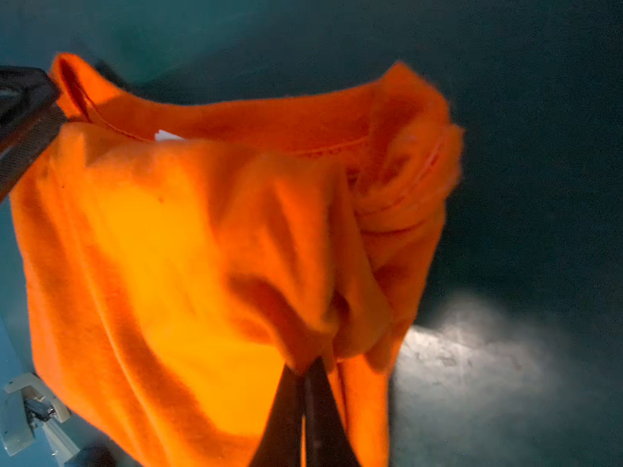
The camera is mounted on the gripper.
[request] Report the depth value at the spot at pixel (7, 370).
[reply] Close to 46.6 cm.
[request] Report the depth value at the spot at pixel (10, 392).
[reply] Close to 39.0 cm.
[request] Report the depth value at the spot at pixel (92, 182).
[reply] Close to 10.2 cm.
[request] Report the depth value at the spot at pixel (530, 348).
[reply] Close to 8.2 cm.
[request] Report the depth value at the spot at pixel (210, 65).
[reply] Close to 9.9 cm.
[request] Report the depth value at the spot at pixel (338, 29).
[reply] Close to 7.7 cm.
